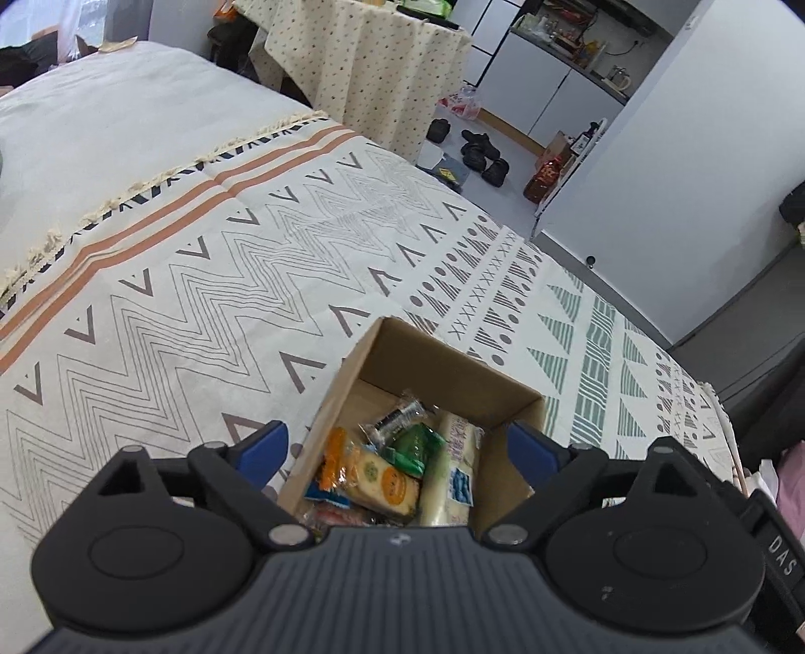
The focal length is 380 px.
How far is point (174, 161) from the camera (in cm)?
42.3
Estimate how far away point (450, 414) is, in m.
0.320
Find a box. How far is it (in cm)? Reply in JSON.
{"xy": [395, 357], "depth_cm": 30.0}
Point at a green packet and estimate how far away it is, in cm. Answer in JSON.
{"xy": [409, 453], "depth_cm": 27.4}
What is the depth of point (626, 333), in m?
0.586
